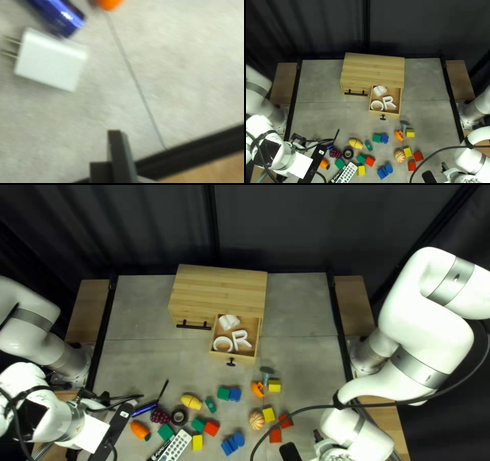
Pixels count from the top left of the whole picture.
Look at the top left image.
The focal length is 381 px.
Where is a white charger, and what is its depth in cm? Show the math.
Position in the image: (50, 59)
Edge pixels: (18, 49), (82, 70)
Size in pixels = √((82 - 18)² + (70 - 49)²) = 67 px
True size ≈ 5.4 cm
Depth = focal length · true size / size in pixels = 381 · 5.4 / 67 = 30.7 cm
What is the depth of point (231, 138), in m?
0.370
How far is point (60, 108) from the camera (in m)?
0.362
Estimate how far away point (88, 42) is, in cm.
32.8
